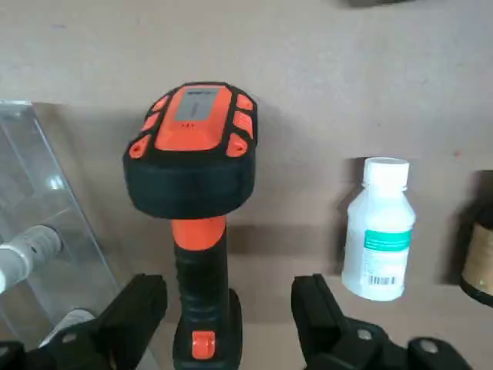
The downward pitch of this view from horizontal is 74 degrees.
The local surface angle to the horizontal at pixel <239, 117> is 70 degrees.
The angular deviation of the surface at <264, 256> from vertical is 90 degrees.
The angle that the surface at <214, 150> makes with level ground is 63 degrees.
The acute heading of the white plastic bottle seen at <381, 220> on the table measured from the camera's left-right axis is 90 degrees.
